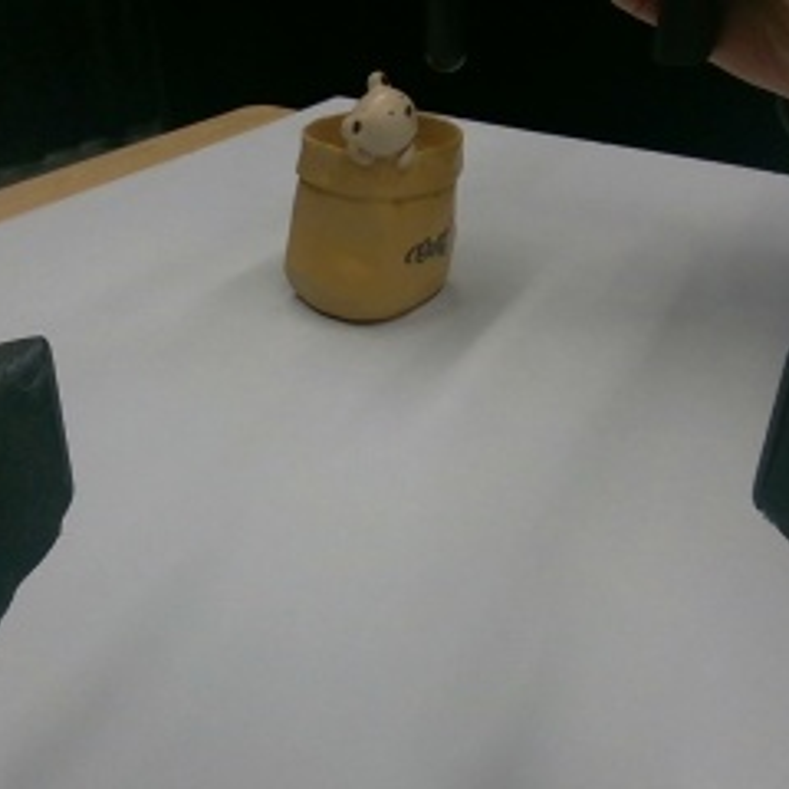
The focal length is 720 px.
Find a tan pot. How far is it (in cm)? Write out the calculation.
Pixel: (373, 225)
Endpoints: (294, 208), (451, 225)
Span in the image = sqrt((451 - 294)^2 + (225 - 208)^2) = 158 px
Real span: about 7.2 cm
Depth = focal length * real span / span in the image = 720 * 7.2 / 158 = 32.8 cm
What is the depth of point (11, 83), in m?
1.844
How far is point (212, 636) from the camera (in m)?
0.198
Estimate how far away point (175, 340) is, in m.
0.323
